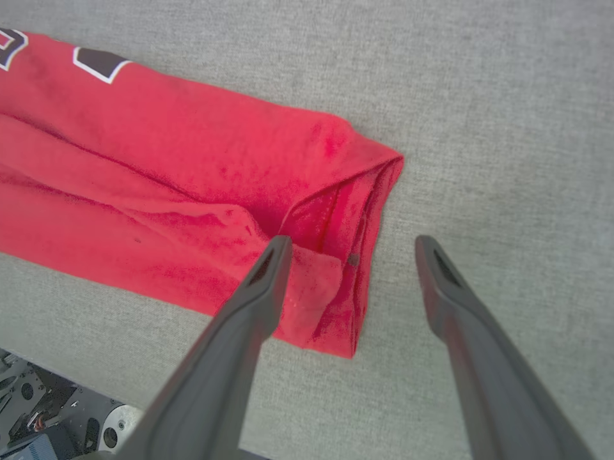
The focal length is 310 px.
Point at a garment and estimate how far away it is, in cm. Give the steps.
Location: (130, 174)
Endpoints: (120, 287), (178, 78)
Size in the image = √((178 − 120)² + (287 − 78)²) = 217 px
Real size ≈ 11.6 cm
Depth = focal length × real size / size in the image = 310 × 11.6 / 217 = 16.6 cm
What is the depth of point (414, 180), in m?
0.145
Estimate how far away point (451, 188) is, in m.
0.142
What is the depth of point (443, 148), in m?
0.143
